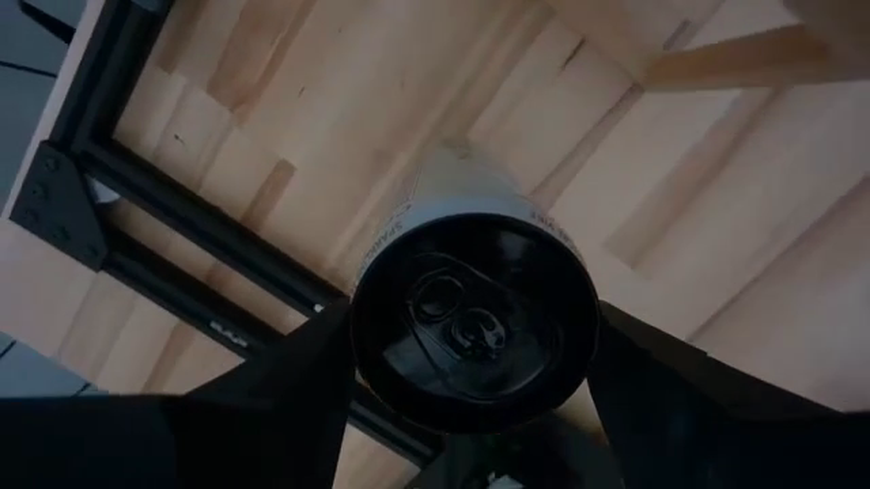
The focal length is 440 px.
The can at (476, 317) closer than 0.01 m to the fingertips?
Nope.
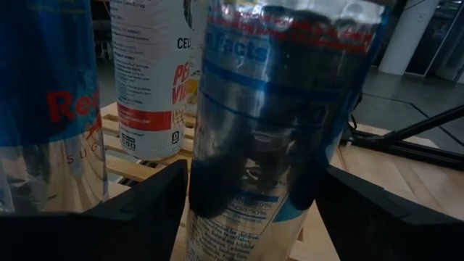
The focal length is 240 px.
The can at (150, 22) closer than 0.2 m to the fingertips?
Yep.
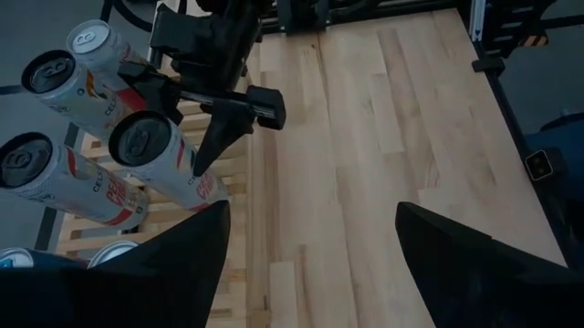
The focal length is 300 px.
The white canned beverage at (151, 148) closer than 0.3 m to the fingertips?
Yep.
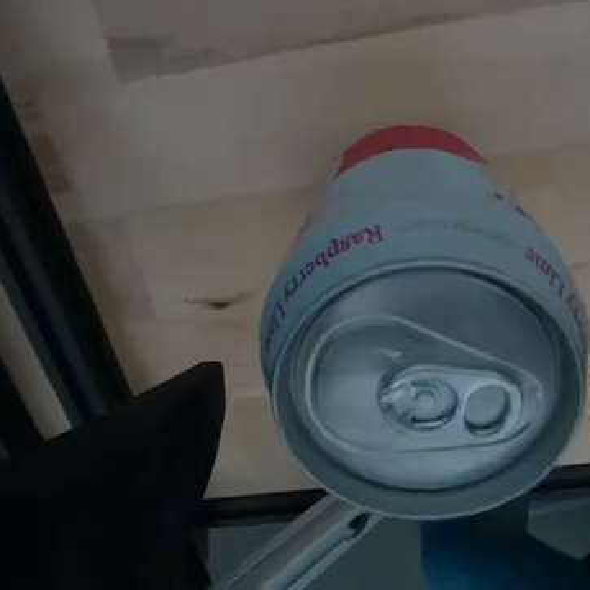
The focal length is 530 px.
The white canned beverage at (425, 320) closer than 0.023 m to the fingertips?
Nope.
